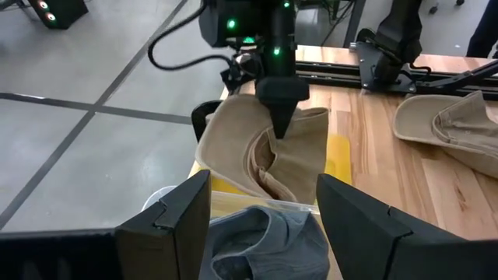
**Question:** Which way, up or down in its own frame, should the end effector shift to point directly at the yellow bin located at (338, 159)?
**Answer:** down

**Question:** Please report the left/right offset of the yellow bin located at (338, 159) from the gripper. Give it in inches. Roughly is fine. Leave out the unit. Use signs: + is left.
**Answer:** -6

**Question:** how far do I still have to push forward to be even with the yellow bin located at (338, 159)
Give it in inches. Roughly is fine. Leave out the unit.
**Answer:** 14

